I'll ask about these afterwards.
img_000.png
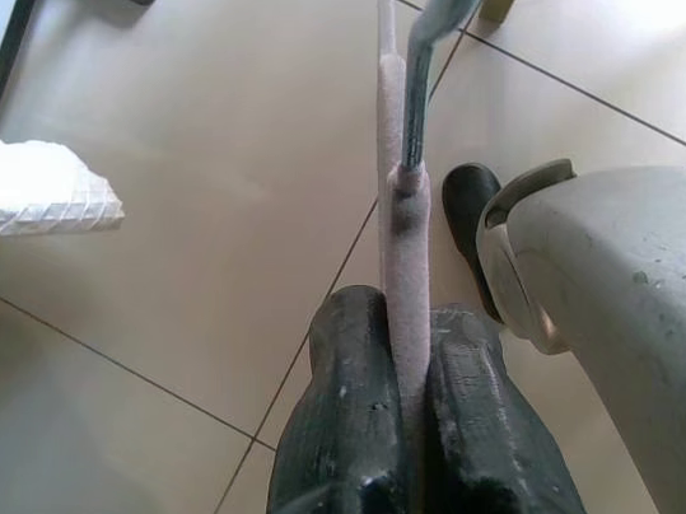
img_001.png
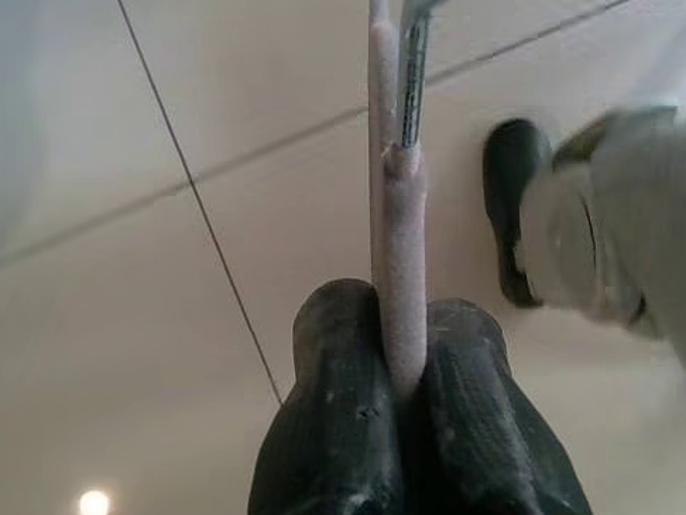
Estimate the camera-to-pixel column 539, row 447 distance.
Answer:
61 mm
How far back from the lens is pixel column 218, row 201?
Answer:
642 mm
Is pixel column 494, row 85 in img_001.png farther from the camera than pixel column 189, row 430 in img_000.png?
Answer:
no
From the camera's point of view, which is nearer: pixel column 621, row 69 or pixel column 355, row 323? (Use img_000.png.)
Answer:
pixel column 355, row 323
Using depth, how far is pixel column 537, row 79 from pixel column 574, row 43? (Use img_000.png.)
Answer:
53 mm
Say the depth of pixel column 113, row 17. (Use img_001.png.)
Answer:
626 mm
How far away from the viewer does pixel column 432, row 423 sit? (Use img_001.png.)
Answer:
66 mm
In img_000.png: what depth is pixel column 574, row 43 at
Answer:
588 mm
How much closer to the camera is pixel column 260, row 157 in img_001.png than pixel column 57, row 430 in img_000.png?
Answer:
190 mm
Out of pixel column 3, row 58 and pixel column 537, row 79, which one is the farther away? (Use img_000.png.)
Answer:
pixel column 3, row 58
